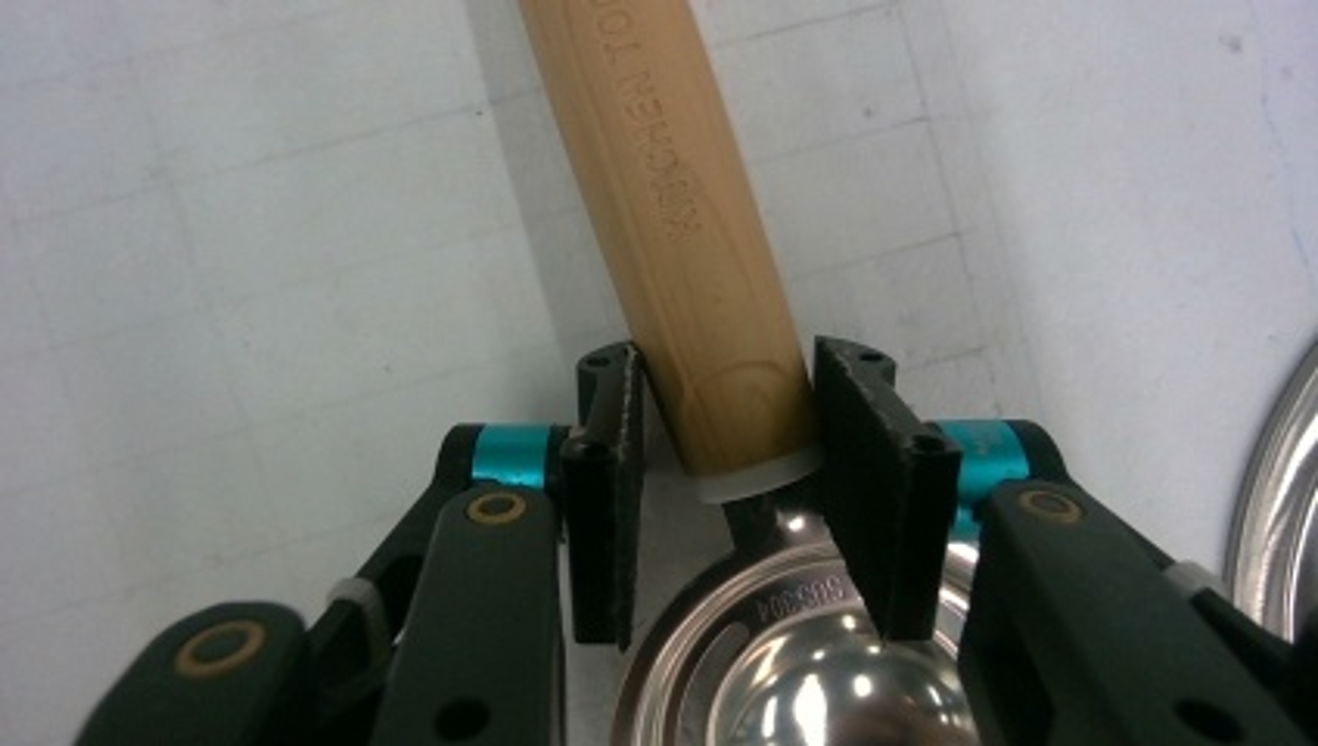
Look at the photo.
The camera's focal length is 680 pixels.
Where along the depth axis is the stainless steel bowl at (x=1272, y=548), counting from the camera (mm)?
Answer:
Around 113 millimetres.
